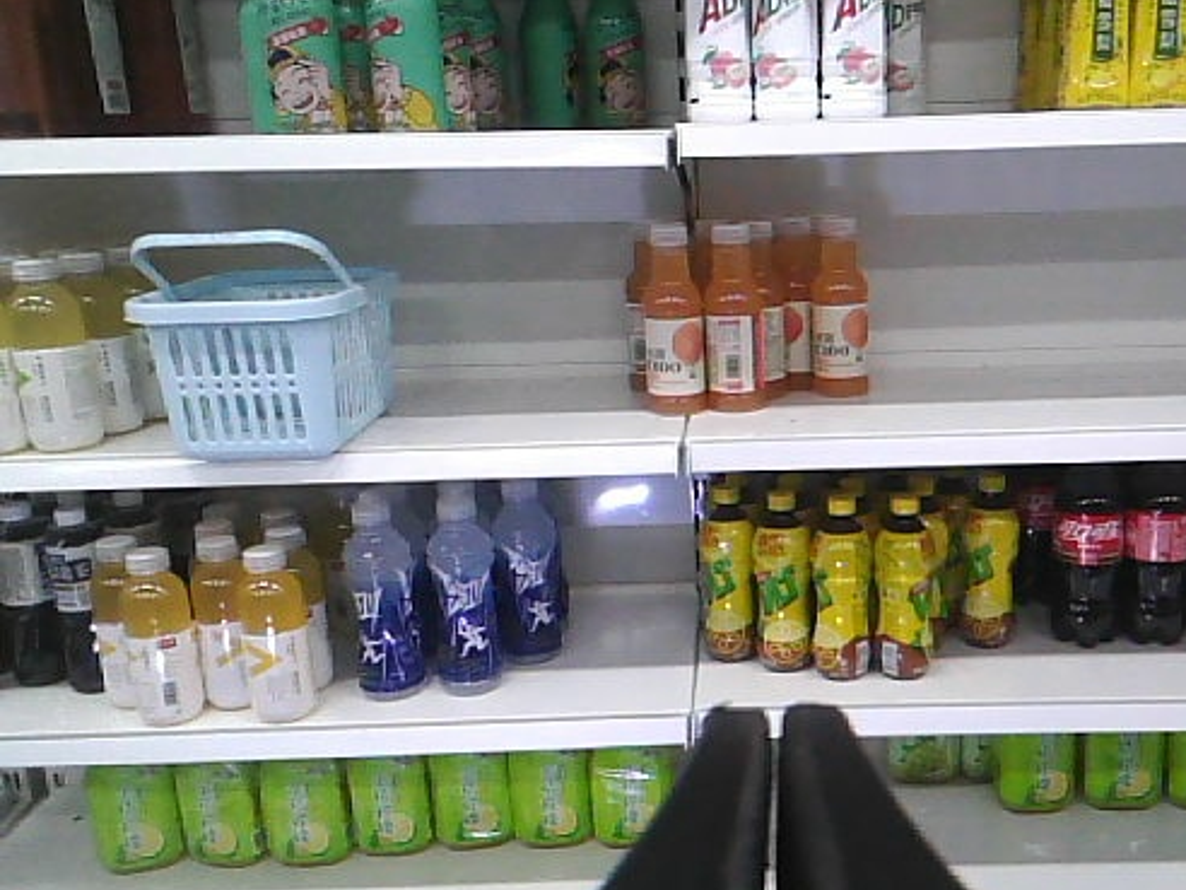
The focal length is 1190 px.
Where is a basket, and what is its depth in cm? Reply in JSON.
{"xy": [261, 348], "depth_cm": 109.0}
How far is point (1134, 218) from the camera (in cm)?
144.3
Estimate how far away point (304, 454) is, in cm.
113.8
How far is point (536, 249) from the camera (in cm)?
144.9
